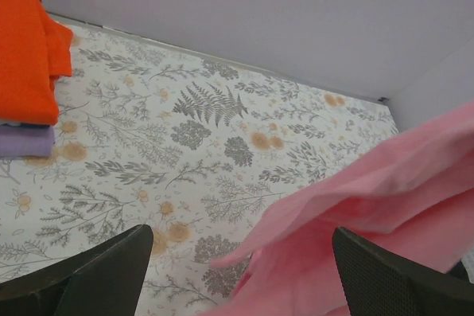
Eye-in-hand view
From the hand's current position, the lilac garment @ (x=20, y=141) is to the left.
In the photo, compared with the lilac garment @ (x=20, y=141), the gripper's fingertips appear lower.
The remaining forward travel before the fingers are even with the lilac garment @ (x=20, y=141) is 19.8 cm.
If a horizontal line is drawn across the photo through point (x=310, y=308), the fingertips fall above it.
